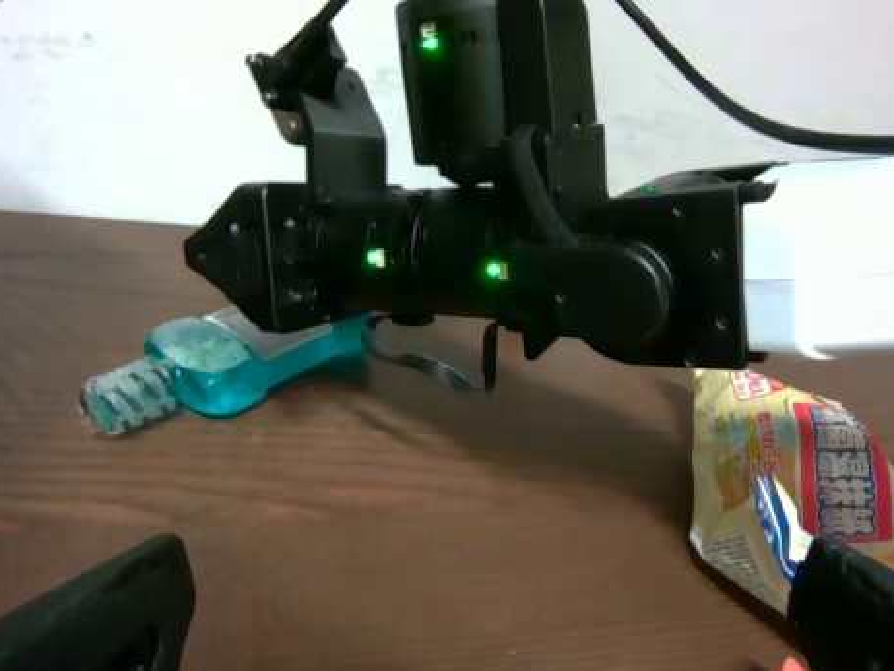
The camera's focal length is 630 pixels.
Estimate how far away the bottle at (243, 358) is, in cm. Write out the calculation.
Real span ≈ 16.3 cm
Edges: (81, 396), (358, 332)
Apparent span = √((358 - 81)² + (396 - 332)²) = 284 px
Depth = focal length × real span / apparent span = 630 × 16.3 / 284 = 36.2 cm
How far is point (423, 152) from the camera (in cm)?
24.2
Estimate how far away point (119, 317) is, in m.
0.430
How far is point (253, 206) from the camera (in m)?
0.275
